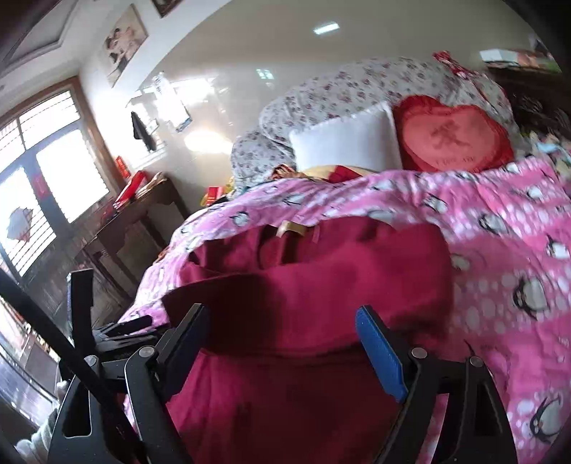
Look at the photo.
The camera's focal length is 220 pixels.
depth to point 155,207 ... 2.01 m
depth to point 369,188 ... 0.41 m
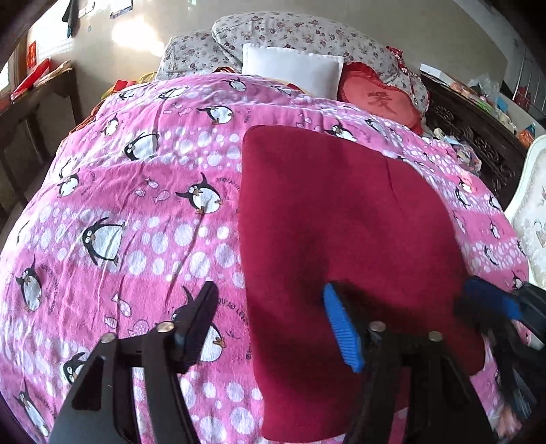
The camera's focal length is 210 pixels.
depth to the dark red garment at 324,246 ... 0.13 m
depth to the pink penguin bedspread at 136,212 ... 0.18 m
